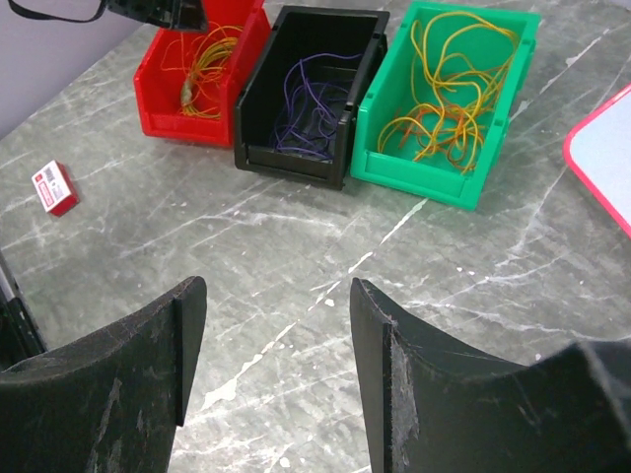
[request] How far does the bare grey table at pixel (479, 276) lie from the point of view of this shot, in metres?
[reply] 0.381
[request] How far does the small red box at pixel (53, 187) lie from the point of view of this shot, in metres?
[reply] 0.528
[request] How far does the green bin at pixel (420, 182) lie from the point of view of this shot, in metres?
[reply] 0.390
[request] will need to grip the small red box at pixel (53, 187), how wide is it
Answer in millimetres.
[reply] 43
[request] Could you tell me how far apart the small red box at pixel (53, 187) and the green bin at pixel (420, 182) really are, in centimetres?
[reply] 43.7
